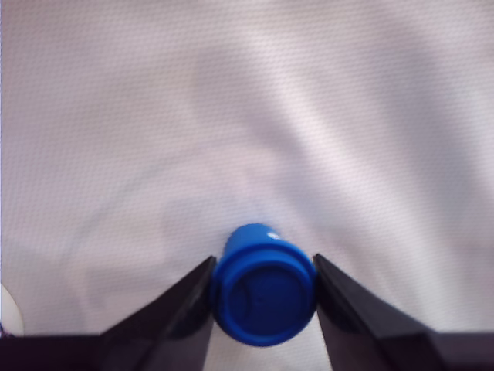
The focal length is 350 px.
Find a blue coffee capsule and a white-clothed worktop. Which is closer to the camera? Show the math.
Blue coffee capsule: pixel (263, 297), depth: about 10.7 cm
White-clothed worktop: pixel (247, 117), depth: about 14.1 cm
Comparison: 10.7 < 14.1
Answer: blue coffee capsule
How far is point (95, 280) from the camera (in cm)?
14.9
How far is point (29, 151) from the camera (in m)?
0.134
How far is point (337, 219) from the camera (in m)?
0.155
